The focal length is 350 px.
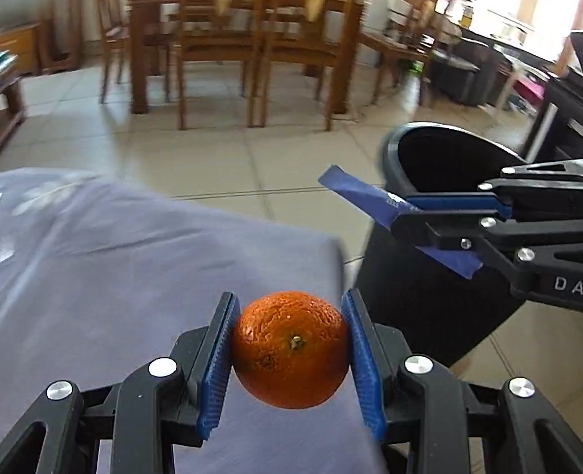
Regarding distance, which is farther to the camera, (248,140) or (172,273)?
(248,140)

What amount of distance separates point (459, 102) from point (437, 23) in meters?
0.861

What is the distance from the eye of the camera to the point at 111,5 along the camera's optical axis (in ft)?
5.200

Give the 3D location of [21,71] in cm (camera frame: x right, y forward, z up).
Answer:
(-233.4, 211.4, 137.9)

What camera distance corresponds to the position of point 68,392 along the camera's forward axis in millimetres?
65

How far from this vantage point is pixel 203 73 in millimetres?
2332

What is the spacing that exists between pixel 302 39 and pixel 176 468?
191.8cm

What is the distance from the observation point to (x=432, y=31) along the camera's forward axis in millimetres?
2276

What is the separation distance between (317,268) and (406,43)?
8.982 feet

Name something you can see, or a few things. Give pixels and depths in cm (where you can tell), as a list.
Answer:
- orange mandarin (291,350): 9.9 cm
- lilac floral bedspread (116,268): 20.8 cm
- black trash bin (413,290)

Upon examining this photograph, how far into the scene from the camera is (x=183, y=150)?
1.581m

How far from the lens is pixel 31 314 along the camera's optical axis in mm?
172

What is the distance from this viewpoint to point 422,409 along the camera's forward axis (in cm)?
6.6

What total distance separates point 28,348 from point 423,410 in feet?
0.674

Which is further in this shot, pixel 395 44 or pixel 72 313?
pixel 395 44

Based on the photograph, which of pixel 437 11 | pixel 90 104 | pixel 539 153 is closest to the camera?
pixel 539 153

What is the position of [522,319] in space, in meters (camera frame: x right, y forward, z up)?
(0.886, 1.121, -0.332)

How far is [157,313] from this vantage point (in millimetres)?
191
